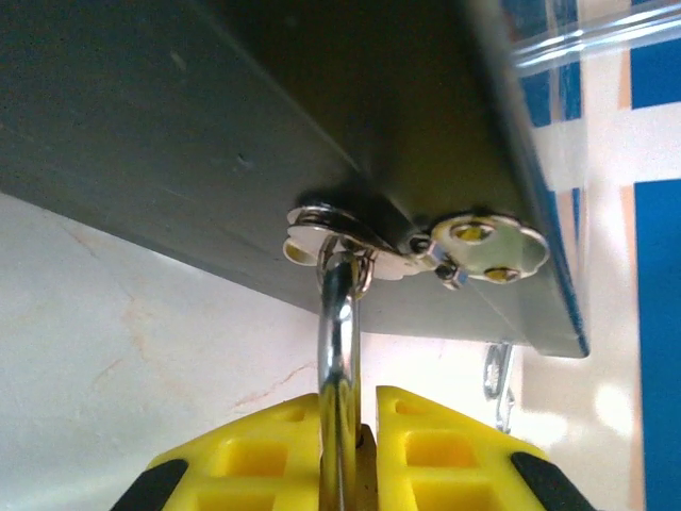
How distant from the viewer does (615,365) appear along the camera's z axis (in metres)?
0.53

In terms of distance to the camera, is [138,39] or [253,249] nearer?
[138,39]

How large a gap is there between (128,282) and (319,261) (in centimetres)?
4.9

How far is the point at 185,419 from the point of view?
0.345 feet

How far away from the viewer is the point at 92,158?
2.36 inches

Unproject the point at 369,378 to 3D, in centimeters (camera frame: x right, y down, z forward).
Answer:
(1.3, 5.5, 18.6)

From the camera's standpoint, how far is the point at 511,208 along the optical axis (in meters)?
0.06

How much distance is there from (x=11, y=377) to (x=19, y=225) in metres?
0.03

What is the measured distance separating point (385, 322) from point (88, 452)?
3.94 inches

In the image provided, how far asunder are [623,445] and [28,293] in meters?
0.64

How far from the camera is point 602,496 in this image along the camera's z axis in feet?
1.67

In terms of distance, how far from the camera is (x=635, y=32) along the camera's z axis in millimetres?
597

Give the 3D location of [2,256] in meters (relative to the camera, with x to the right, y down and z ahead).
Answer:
(-0.060, 0.000, 0.074)

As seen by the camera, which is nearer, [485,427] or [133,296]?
[485,427]

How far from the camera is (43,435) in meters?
0.08

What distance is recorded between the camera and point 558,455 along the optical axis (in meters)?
0.54

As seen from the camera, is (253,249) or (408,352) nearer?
(253,249)
